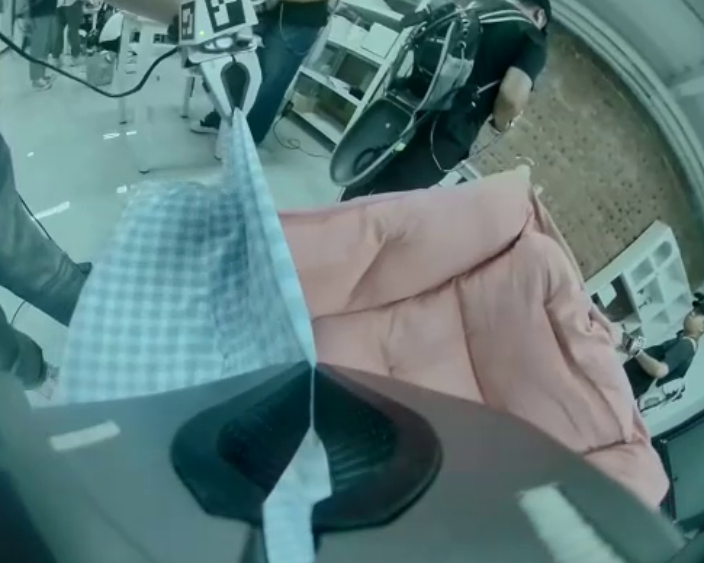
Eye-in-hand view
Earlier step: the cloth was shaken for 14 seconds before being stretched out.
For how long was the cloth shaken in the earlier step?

The cloth was shaken for 14 seconds.

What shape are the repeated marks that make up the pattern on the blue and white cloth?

Small squares

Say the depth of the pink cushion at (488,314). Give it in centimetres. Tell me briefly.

About 34.9 cm from the camera.

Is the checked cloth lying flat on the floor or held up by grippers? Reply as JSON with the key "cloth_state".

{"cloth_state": "held up by grippers"}

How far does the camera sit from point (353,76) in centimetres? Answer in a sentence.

That's 179.4 cm.

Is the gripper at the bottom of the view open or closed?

Closed on the fabric

